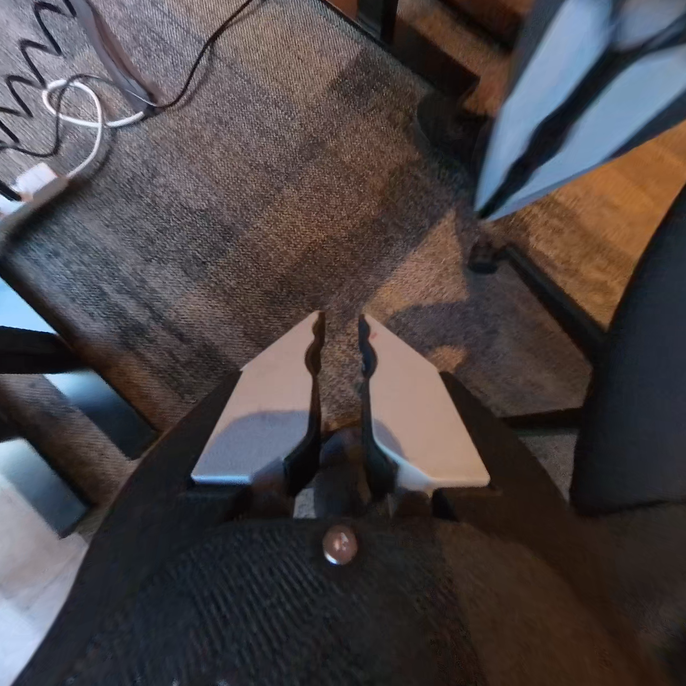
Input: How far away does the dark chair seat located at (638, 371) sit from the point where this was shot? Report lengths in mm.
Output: I'd say 203 mm.
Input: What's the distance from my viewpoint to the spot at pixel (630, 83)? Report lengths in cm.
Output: About 12.8 cm from the camera.
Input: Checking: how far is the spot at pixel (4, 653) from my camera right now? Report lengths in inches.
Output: About 22.1 in.
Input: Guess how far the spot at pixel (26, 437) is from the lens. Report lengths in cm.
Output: The spot at pixel (26, 437) sits about 59.1 cm away.
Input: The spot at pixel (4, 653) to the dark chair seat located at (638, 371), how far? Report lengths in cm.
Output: Somewhere around 110.8 cm.
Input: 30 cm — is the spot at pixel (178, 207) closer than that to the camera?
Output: nope
